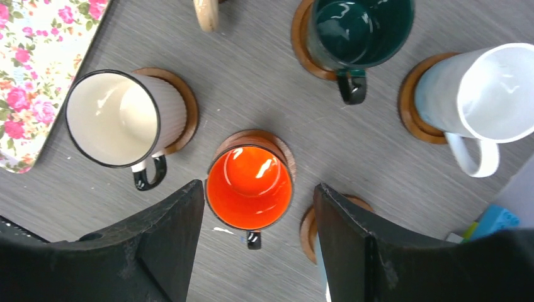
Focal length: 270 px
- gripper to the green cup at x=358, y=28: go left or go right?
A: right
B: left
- A
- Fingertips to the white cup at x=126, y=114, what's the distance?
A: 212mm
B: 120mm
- A
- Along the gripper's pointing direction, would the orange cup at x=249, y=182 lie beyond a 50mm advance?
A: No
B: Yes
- B
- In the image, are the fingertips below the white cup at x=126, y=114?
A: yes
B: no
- A
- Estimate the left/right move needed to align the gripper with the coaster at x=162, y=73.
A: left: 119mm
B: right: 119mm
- A
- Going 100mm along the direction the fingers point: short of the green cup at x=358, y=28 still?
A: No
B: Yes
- B
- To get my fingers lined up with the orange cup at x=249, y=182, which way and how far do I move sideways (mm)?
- Left: 15mm
